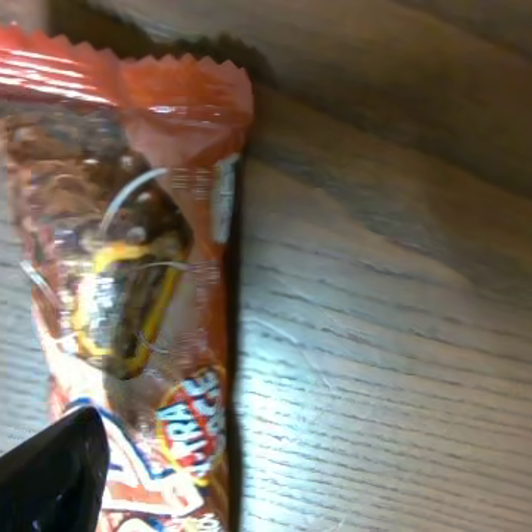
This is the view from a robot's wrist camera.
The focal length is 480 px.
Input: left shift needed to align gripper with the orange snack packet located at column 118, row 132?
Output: yes
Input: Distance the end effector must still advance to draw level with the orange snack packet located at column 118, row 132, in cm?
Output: 1.7
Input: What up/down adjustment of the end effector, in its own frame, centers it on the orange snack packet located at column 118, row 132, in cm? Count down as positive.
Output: -5.7
